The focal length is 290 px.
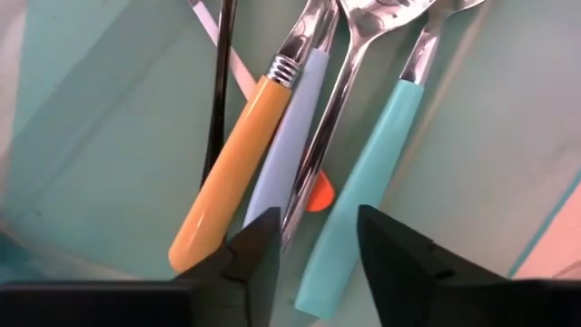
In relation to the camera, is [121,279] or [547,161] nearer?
[547,161]

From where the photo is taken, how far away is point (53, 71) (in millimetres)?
122

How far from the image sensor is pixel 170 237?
0.143 m

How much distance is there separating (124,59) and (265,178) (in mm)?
76

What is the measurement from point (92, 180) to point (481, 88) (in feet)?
0.580

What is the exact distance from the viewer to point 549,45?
0.115 m

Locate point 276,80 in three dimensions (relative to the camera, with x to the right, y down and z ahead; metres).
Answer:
(-0.006, -0.033, 0.114)

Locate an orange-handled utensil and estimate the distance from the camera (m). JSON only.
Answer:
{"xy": [222, 173], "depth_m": 0.112}

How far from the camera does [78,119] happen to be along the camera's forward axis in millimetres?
128

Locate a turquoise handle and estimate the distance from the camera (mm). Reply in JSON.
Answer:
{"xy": [363, 192], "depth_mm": 124}

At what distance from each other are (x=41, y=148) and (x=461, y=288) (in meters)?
0.168

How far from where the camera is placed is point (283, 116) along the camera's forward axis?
0.117 metres

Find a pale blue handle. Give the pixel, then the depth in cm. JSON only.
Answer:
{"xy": [286, 136], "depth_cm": 11.7}

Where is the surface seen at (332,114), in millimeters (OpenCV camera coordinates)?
(17, -21, 122)

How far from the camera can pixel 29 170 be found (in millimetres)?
135

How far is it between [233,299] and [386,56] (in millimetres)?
106

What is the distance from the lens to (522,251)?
0.464 feet

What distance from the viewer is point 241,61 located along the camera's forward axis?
0.390 ft

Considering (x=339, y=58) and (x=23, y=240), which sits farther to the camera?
(x=23, y=240)
